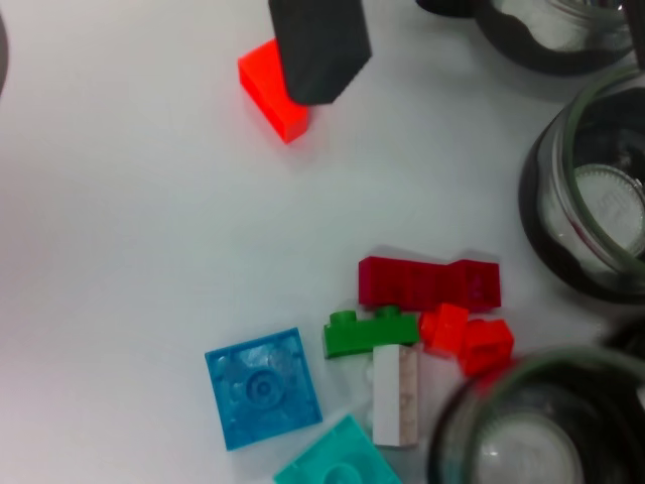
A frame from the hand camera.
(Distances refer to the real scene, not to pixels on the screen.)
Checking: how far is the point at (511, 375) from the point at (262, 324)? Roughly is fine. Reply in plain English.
8 cm or so.

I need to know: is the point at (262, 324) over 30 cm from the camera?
No.

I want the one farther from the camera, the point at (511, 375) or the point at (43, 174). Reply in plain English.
The point at (43, 174), I'd say.

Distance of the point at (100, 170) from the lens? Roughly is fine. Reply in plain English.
About 22 cm.

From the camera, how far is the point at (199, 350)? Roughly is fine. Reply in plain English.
The point at (199, 350) sits about 20 cm away.

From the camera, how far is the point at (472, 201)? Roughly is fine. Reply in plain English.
Close to 23 cm.

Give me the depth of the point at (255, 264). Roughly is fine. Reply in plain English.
Somewhere near 21 cm.

